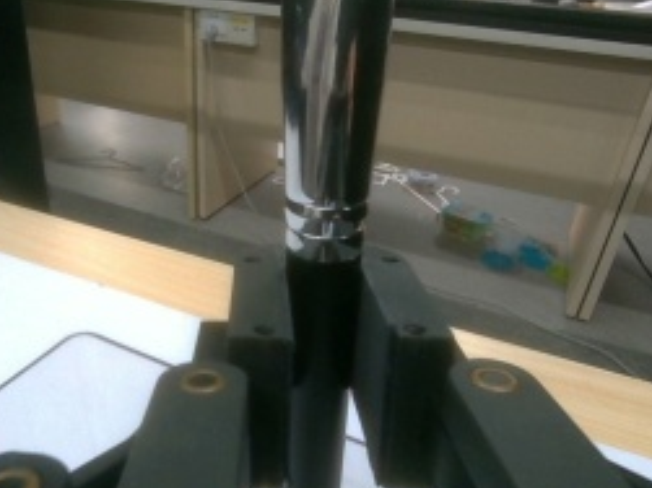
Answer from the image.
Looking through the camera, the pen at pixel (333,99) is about 0.060 m away.
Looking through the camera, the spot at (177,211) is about 1.921 m away.
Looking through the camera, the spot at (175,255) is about 0.459 m away.
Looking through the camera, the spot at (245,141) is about 1.831 m away.
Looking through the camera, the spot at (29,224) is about 0.480 m away.
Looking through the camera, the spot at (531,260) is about 1.825 m away.
